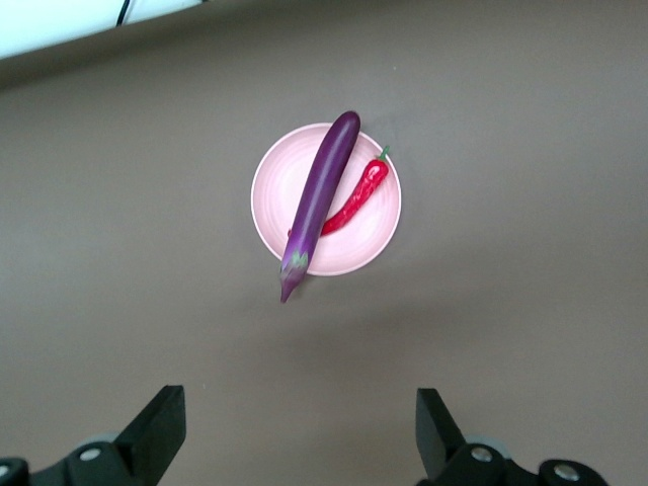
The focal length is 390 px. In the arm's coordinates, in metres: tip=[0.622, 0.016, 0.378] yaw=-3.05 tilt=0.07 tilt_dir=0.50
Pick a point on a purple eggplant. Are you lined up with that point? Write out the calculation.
Purple eggplant: pixel (334, 152)
Going straight down, the gripper lands at: (338, 261)
Offset right in the image ≈ -0.001 m
Offset up in the image ≈ 0.140 m
Image right, in the arm's axes = (cos(yaw), sin(yaw)) = (cos(-3.05), sin(-3.05)) = (-0.996, -0.091)
Image up, in the arm's axes = (-sin(yaw), cos(yaw)) = (0.091, -0.996)
Move = offset right × image right + offset up × image up = -0.001 × (-0.996, -0.091) + 0.140 × (0.091, -0.996) = (0.014, -0.139) m
Target = tip + move = (0.622, 0.016) + (0.014, -0.139) = (0.636, -0.123) m
Length of the move = √(0.014² + (-0.139)²) = 0.140 m
Lined up (within 0.02 m)? 0.140 ≥ 0.02, so no
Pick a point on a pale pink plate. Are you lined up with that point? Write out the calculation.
Pale pink plate: pixel (345, 250)
Going straight down, the gripper lands at: (338, 261)
Offset right in the image ≈ 0.009 m
Offset up in the image ≈ 0.014 m
Image right, in the arm's axes = (cos(yaw), sin(yaw)) = (cos(-3.05), sin(-3.05)) = (-0.996, -0.091)
Image up, in the arm's axes = (-sin(yaw), cos(yaw)) = (0.091, -0.996)
Move = offset right × image right + offset up × image up = 0.009 × (-0.996, -0.091) + 0.014 × (0.091, -0.996) = (-0.008, -0.015) m
Target = tip + move = (0.622, 0.016) + (-0.008, -0.015) = (0.614, 0.001) m
Length of the move = √((-0.008)² + (-0.015)²) = 0.017 m
Lined up (within 0.02 m)? 0.017 < 0.02, so yes
